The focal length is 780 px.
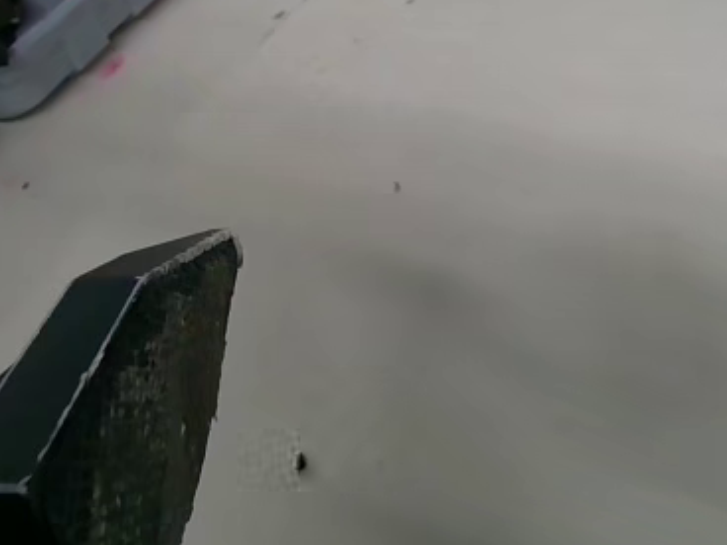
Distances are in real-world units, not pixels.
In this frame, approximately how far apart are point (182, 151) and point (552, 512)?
5.24 inches

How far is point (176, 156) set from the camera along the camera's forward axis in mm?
207

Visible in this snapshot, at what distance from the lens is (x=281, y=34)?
231 mm

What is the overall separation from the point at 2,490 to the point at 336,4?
0.663 feet

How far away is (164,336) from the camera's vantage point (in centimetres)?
7.8

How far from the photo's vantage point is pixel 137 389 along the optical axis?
2.82 inches

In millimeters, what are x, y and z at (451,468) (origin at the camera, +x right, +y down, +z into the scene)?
(16, 34, 139)

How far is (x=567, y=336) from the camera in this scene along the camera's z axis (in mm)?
147

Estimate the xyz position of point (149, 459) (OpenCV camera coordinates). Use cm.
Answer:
(-1.9, 1.7, 7.4)

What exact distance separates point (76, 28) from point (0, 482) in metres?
0.187

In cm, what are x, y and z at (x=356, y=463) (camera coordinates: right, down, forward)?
(-0.1, 3.4, 14.4)

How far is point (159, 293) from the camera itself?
7.7 centimetres

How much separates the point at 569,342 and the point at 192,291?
0.083 m

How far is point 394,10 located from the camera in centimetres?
22.6

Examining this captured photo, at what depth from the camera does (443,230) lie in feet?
0.566

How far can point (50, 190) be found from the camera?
0.208 m

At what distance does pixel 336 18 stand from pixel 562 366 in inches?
5.34
